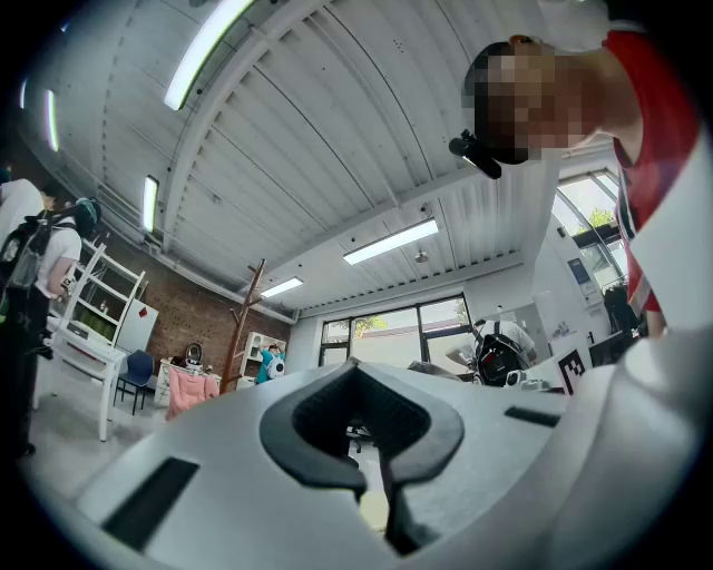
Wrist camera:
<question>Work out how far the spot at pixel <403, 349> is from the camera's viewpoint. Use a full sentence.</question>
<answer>Along the camera's viewing axis, the spot at pixel <403, 349> is 324.3cm out.</answer>
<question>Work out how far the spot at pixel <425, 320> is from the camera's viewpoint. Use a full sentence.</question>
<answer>Along the camera's viewing axis, the spot at pixel <425, 320> is 325.9cm out.</answer>
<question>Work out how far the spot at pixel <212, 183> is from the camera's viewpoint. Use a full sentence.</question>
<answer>Along the camera's viewing axis, the spot at pixel <212, 183> is 153.4cm out.</answer>
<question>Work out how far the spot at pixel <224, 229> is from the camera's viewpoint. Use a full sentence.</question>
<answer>Along the camera's viewing axis, the spot at pixel <224, 229> is 222.5cm out.</answer>
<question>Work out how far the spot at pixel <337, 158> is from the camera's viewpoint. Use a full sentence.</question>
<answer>Along the camera's viewing axis, the spot at pixel <337, 158> is 144.8cm out.</answer>
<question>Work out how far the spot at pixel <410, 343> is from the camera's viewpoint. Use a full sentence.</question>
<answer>Along the camera's viewing axis, the spot at pixel <410, 343> is 321.2cm out.</answer>
